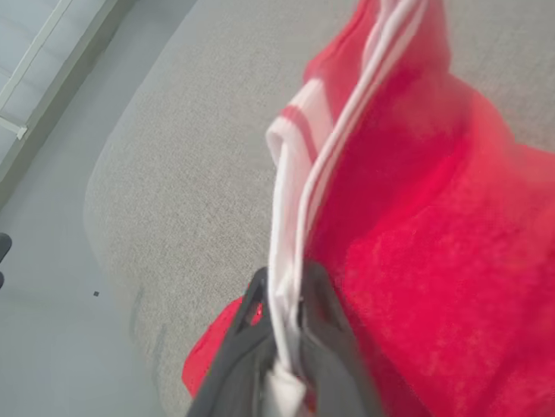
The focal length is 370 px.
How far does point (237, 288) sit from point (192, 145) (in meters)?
0.155

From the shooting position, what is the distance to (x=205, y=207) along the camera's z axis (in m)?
0.278

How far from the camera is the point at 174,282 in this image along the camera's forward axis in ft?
0.888

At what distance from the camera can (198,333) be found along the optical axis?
0.234 metres

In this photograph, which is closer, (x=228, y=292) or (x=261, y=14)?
(x=228, y=292)

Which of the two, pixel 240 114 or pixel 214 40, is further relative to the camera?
pixel 214 40

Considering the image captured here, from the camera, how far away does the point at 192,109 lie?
358 mm

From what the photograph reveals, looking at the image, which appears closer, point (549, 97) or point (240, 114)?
point (549, 97)

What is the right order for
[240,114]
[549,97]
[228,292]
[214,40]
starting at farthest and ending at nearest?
[214,40]
[240,114]
[228,292]
[549,97]

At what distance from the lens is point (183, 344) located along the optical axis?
24.1cm

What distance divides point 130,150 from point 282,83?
21.0 cm

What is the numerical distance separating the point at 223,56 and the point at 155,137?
10.6cm

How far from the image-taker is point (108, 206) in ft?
1.284

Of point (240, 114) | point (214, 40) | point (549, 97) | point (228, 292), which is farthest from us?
point (214, 40)

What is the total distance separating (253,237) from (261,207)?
0.065 ft

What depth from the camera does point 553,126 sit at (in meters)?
0.155

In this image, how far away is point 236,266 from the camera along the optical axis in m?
0.231

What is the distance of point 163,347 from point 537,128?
0.820ft

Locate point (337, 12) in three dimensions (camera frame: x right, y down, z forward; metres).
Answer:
(0.047, -0.154, 0.292)

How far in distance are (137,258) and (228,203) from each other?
0.110 meters

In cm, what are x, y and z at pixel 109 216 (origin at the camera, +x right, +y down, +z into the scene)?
(-17.1, 0.8, 38.1)

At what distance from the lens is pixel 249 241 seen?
0.762 ft

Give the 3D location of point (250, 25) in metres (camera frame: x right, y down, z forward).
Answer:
(-0.027, -0.182, 0.371)
